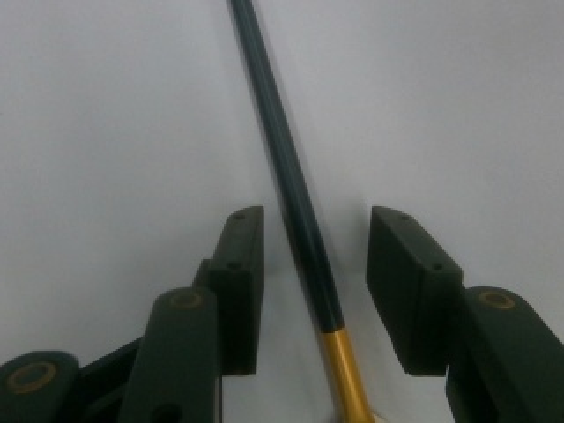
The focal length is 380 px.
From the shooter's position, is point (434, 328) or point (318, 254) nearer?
point (434, 328)

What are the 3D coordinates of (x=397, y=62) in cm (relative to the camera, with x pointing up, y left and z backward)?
(4.5, -3.5, -11.5)

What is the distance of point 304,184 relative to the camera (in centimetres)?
11.5

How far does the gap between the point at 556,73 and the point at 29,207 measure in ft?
0.544

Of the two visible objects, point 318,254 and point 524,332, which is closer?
point 524,332

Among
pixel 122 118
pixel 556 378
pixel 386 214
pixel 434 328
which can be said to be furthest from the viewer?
pixel 122 118

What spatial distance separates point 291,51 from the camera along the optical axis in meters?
0.113

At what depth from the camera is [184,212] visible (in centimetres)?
11.6

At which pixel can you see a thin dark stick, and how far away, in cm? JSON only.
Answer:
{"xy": [288, 166], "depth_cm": 11.4}

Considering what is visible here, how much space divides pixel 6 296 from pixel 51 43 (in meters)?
0.077

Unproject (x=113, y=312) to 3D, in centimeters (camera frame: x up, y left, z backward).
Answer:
(-3.1, 5.2, -11.8)

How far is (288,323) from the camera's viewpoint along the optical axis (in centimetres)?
12.2

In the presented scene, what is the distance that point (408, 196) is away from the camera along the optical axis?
0.120m

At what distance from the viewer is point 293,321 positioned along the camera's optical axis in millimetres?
122

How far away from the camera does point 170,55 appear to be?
0.111 meters

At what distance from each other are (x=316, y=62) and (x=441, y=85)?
39 millimetres

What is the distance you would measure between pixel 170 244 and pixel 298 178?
44mm

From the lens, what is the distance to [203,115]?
0.372 ft
